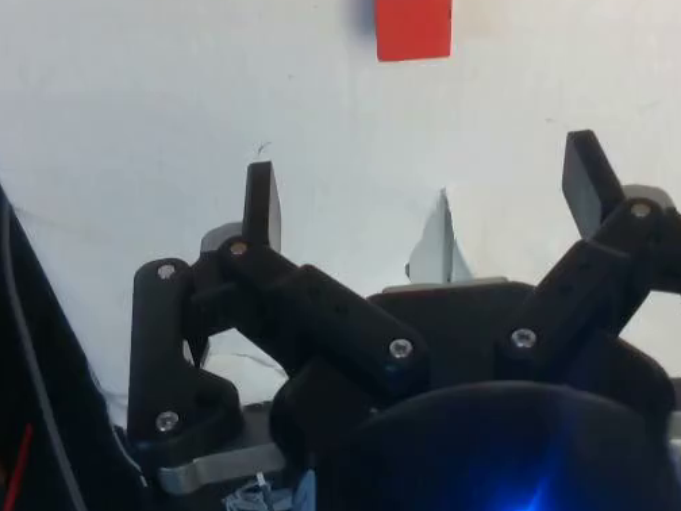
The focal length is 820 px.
Could you estimate how far the cube located at (412, 7) is from the camera in cm?
52.7 cm
What's the depth to the spot at (549, 45) in cm?
60.5 cm
Does the spot at (85, 426) sit beyond the 60 cm mark from the camera?
yes
For my depth test, please say which of the spot at (76, 507) and the spot at (45, 134) is the farther object.
the spot at (76, 507)
Between the spot at (349, 269) and the spot at (242, 112), which is further from where the shot was taken?
the spot at (349, 269)
Give me the depth of the spot at (543, 257). I need it in cm.
76.0 cm
